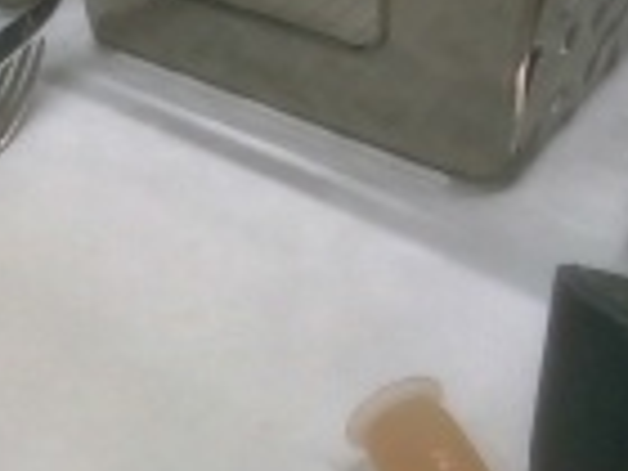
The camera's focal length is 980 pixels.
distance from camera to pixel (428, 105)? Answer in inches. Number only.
9.8
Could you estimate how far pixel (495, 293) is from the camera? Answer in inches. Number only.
9.2
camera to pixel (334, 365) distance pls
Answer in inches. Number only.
8.7
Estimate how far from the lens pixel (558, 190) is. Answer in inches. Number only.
10.2
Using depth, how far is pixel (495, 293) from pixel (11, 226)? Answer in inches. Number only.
5.0
